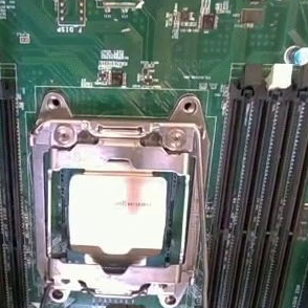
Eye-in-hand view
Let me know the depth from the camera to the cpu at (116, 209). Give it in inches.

approximately 7.1 in

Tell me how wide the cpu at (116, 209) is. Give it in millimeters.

approximately 43 mm

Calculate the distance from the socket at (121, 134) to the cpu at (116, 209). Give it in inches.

approximately 1.3 in

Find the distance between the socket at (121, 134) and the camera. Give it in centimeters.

approximately 17.1 cm

